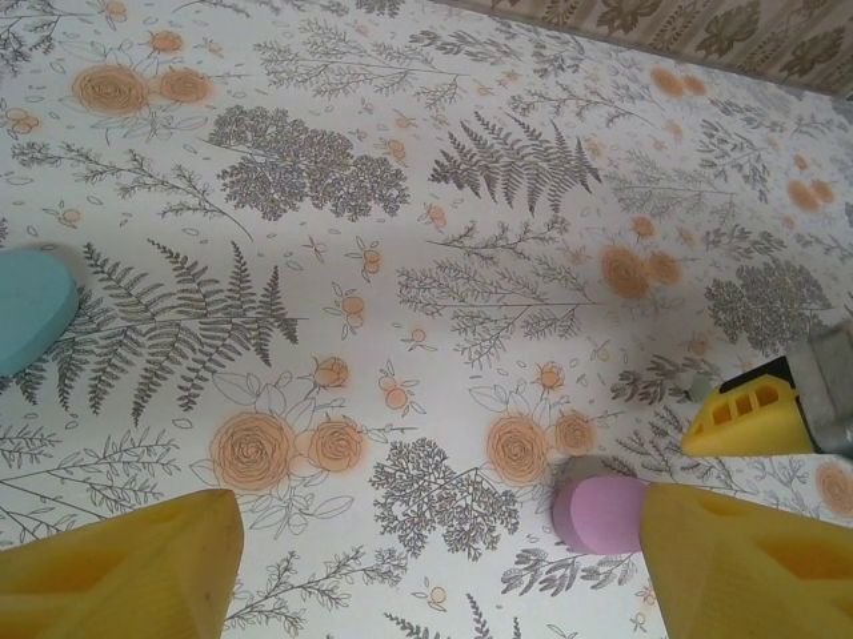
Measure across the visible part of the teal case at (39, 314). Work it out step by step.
Real size ~ 4.9 cm
Edges: (39, 250), (39, 357)
Size in pixels = 357 - 250 = 107 px
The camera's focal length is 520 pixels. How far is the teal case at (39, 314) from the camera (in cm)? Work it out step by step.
Distance = focal length * real size / size in pixels = 520 * 4.9 / 107 = 23.8 cm
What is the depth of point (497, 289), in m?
0.348
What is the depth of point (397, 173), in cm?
36.1
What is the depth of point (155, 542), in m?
0.072
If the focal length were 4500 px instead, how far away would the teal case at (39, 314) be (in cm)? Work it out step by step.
Distance = focal length * real size / size in pixels = 4500 * 4.9 / 107 = 206.1 cm
